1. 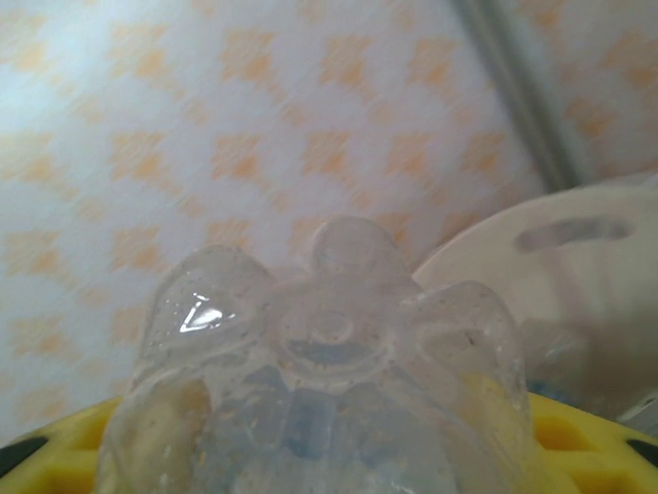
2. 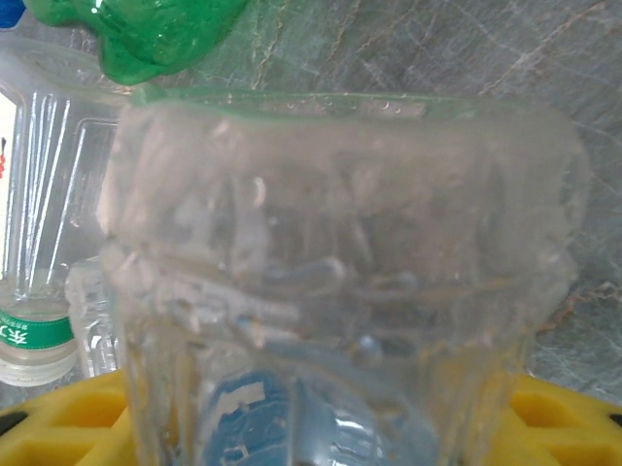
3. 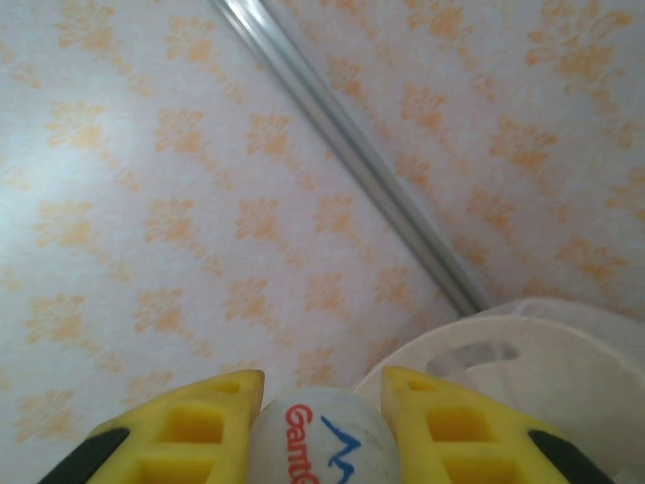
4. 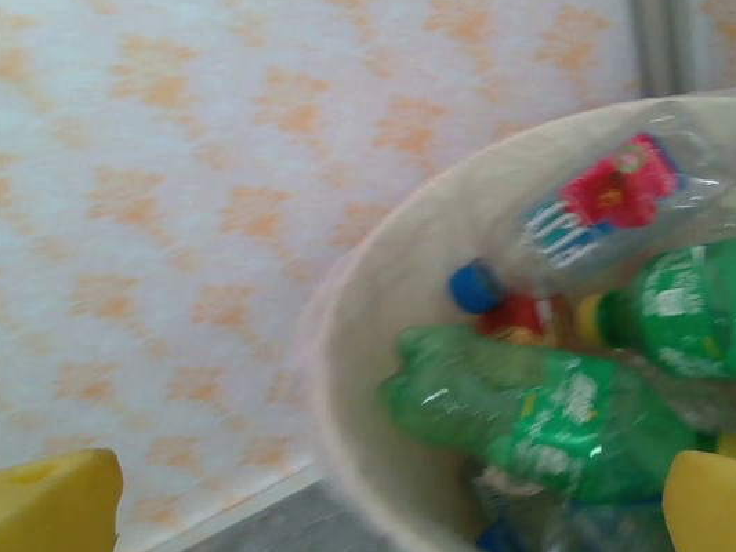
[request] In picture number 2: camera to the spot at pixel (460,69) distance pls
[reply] about 0.115 metres
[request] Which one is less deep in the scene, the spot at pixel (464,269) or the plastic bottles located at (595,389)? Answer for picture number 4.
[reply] the plastic bottles located at (595,389)
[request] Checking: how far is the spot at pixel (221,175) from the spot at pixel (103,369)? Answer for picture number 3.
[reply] about 0.233 metres
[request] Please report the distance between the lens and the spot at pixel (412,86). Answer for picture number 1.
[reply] about 0.425 metres
